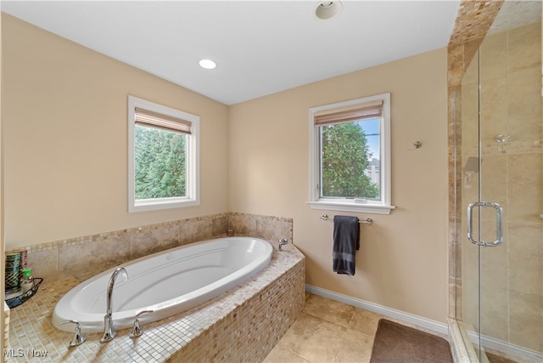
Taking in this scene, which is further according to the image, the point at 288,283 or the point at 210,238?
the point at 210,238

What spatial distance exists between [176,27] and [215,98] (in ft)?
4.20

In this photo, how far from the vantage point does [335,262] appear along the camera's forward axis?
2.17m

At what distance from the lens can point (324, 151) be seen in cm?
248

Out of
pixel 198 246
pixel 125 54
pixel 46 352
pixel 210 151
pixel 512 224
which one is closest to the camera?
pixel 46 352

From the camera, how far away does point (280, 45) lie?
71.1 inches

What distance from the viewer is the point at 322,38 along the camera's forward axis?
172 centimetres

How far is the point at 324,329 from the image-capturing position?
1896mm

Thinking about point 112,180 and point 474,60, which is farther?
point 112,180

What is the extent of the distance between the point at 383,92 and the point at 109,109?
2.48 metres

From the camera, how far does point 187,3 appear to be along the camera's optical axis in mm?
1407

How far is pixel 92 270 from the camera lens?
6.05ft

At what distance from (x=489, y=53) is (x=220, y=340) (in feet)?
8.56

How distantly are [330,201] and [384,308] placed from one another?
43.3 inches

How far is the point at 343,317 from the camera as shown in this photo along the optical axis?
2.04m

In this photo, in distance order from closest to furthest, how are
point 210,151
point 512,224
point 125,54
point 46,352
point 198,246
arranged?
1. point 46,352
2. point 512,224
3. point 125,54
4. point 198,246
5. point 210,151

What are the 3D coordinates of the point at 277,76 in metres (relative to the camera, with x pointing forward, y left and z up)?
(2.30, -0.06, 1.09)

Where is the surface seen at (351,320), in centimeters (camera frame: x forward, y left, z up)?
(199, -72, -125)

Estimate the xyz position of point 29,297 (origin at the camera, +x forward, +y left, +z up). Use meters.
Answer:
(1.44, 1.58, -0.76)

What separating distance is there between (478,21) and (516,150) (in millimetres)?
940

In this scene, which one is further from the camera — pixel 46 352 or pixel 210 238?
pixel 210 238

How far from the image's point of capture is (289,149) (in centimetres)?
262

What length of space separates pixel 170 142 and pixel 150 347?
2.03 metres
